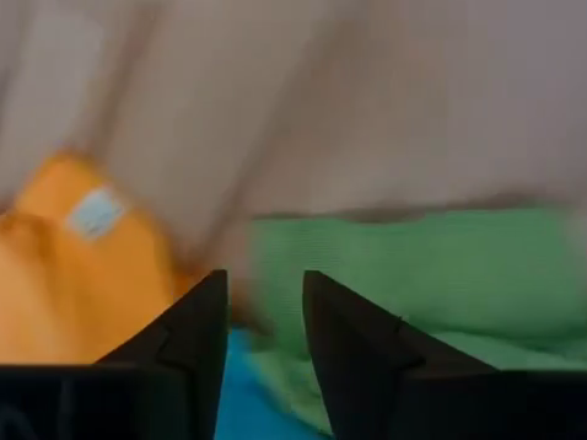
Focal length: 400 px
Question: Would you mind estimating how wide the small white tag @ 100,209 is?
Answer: approximately 2.8 cm

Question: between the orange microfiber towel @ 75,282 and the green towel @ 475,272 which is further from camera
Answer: the orange microfiber towel

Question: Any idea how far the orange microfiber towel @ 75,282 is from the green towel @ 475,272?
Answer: approximately 20.6 cm

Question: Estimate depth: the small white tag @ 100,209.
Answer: approximately 22.1 cm

